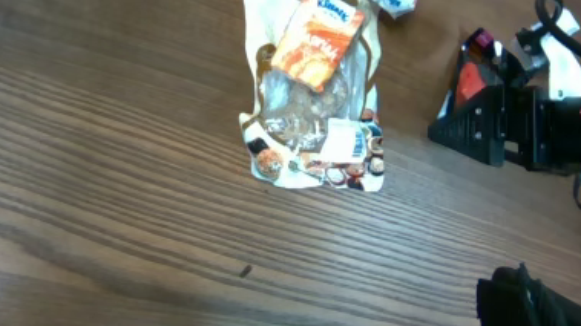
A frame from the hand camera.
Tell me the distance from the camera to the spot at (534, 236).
60.1 cm
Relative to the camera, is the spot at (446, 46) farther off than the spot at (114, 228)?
yes
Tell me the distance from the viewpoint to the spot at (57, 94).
36.9 cm
